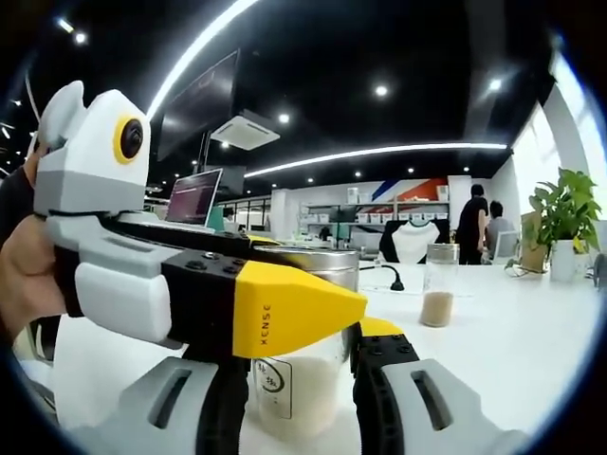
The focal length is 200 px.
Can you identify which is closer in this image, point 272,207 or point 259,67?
point 259,67

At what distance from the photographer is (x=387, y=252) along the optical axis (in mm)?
1142

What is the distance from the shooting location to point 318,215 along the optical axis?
5.389m

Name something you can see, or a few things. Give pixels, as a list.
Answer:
- table [512, 331]

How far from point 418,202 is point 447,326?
4.949 m

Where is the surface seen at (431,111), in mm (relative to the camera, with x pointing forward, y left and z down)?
(2374, -2151, -1925)

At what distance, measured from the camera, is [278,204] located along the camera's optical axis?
5.501 m

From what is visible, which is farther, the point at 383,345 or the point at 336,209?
the point at 336,209

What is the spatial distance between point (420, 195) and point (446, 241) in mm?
4308

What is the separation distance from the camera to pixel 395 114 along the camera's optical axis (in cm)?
271.2

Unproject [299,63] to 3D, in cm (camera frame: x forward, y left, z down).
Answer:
(187.2, 2.1, -205.3)

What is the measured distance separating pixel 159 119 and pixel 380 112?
3.944 metres

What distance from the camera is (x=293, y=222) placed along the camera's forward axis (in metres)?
5.481

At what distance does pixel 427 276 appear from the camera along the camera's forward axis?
0.811 ft

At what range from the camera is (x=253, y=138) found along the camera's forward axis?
3172mm

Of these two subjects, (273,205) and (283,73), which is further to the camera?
(273,205)

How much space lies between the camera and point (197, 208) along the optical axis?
679 millimetres

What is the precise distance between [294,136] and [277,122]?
0.628 metres
